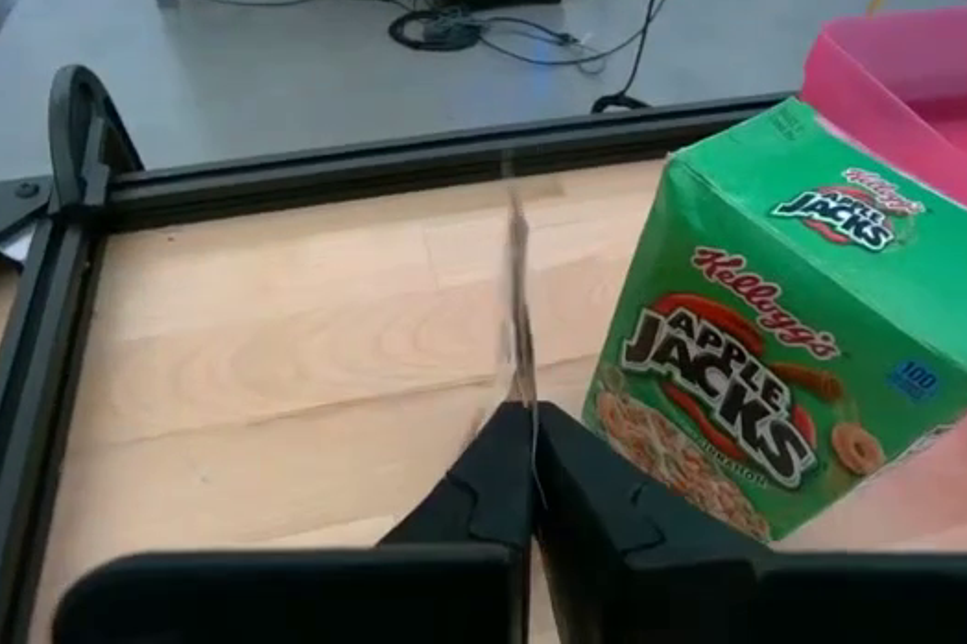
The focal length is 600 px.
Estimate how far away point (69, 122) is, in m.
0.258
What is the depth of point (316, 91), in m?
1.860
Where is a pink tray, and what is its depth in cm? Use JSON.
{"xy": [962, 72], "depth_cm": 31.5}
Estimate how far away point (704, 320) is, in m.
0.143
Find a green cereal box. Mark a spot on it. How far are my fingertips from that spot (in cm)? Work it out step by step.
Where the fingertips would meet: pixel (523, 422), depth ~ 11.0 cm
Green cereal box: pixel (805, 357), depth ~ 12.3 cm
Ahead = object depth - fingertip depth = 12.3 - 11.0 = 1.3 cm
Right of the fingertips ~ 6.0 cm
Down from the fingertips ~ -1.1 cm
Total distance = sqrt(ahead**2 + right**2 + down**2) = sqrt(1.3**2 + 6.0**2 + (-1.1)**2) = 6.2 cm
